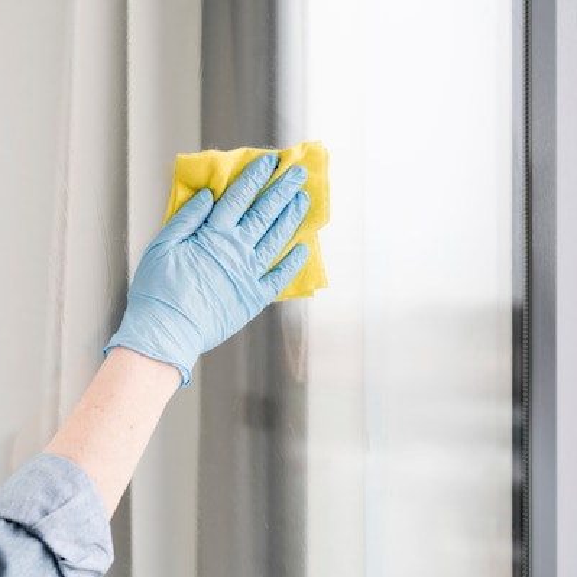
Question: With the gripper opened to 0.082 metres, will the yellow cleaning cloth seen at 232,168 fit between the fingers?
Answer: No

Question: the blue rubber glove seen at 214,268 how wide
(Unit: m)
Answer: ~0.105 metres

Question: Find the depth of the blue rubber glove seen at 214,268. (Unit: m)
Answer: ~0.963 metres

